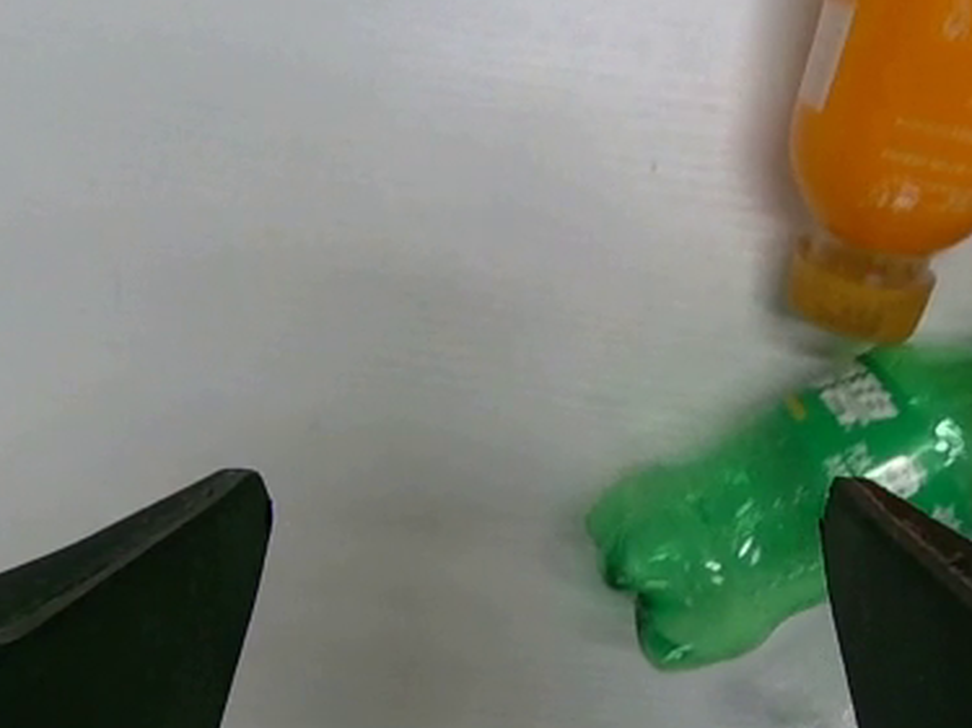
green bottle position in the image - <784, 488>
